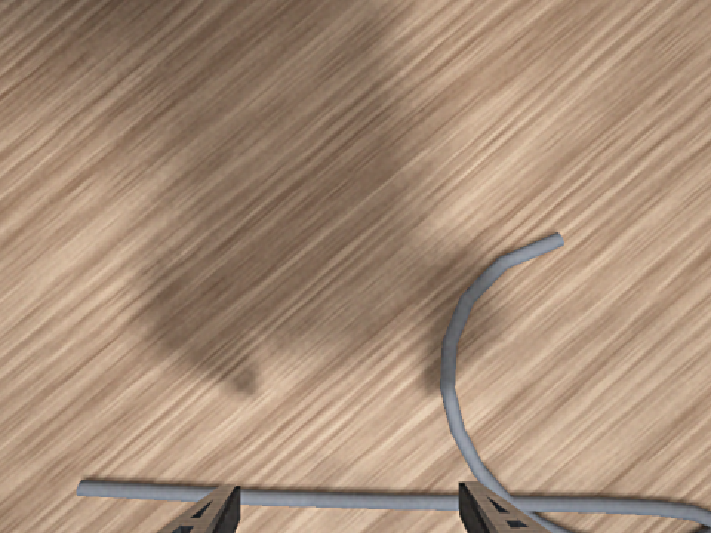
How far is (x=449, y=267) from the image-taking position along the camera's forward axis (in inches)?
7.92

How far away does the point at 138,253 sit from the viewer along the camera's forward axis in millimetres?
197

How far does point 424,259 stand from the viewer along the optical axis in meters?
0.201

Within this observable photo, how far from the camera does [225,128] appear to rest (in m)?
0.198

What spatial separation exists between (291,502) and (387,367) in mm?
65

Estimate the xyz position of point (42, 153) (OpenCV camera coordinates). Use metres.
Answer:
(-0.125, -0.045, 0.196)

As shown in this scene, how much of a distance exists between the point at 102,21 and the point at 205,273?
0.357ft

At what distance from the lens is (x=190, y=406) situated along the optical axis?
0.651ft

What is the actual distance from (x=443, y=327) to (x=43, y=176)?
0.565ft

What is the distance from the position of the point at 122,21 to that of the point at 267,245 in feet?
0.350

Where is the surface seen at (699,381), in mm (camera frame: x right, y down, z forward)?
(143, 48, 205)

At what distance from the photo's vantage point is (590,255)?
20.3 cm

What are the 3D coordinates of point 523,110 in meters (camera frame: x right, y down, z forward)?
(0.069, -0.064, 0.202)

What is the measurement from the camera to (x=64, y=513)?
7.76 inches

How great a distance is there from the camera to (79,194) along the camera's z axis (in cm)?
19.7

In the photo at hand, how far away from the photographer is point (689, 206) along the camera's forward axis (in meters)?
0.204
